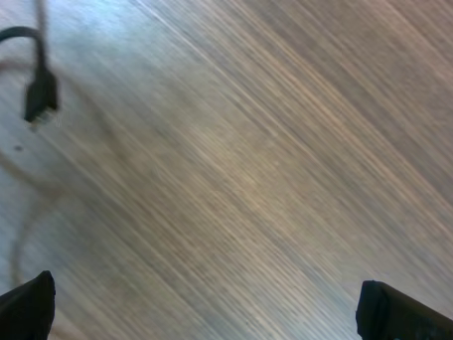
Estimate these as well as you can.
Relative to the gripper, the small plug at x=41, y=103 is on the left.
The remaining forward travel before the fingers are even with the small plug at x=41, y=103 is 14 cm.
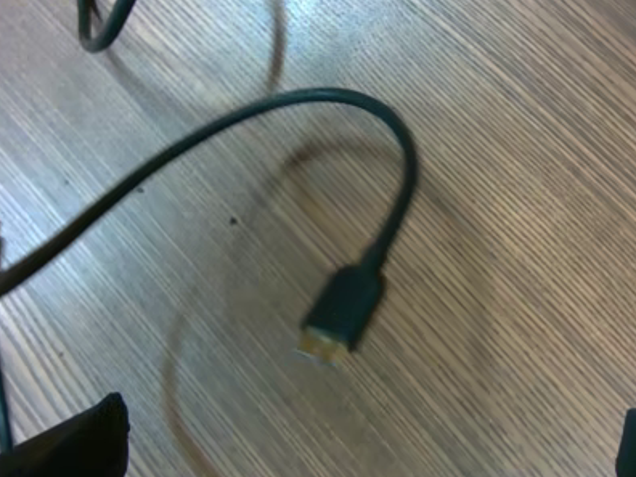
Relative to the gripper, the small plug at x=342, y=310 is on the left.
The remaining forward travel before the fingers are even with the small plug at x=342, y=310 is 12 cm.
